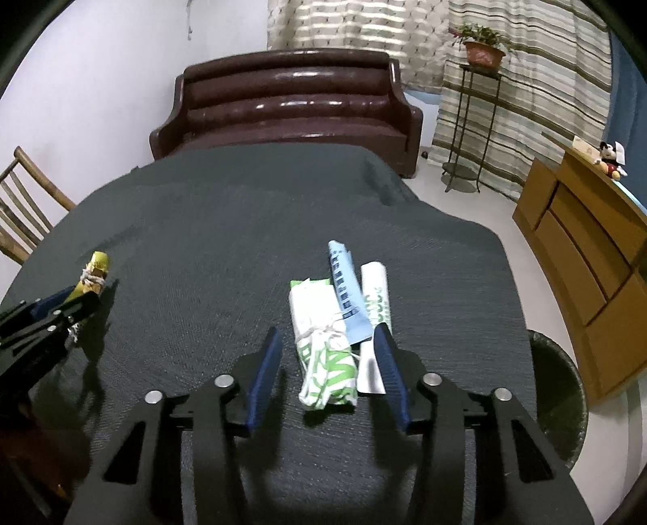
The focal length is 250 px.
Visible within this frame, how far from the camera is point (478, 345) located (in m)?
0.145

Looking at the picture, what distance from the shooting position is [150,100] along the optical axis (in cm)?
120.5

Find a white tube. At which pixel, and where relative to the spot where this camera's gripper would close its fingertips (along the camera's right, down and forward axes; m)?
(374,307), offset (0.030, -0.013, 0.031)

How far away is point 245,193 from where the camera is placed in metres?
0.286

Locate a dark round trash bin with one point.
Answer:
(560, 388)

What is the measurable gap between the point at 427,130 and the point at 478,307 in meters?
2.240

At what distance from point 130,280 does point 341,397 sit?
8.64 inches

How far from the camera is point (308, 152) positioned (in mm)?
430

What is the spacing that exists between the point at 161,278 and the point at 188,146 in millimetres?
1648

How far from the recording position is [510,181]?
1.466m

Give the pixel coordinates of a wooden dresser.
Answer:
(586,242)

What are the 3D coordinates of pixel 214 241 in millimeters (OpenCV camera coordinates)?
(-110, -29, 222)

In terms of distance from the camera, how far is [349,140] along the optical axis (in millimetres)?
1429

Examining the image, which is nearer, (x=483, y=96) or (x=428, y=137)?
(x=483, y=96)

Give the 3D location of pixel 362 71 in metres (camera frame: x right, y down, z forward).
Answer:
(0.281, -1.623, 1.504)

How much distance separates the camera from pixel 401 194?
377 millimetres

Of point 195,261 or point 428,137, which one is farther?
point 428,137

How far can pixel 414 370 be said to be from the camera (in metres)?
0.081

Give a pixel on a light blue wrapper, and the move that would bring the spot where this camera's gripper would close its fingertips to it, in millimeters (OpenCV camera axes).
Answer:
(346, 291), offset (12, -23, 39)

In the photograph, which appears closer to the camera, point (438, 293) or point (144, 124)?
point (438, 293)

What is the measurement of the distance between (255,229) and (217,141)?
1530mm
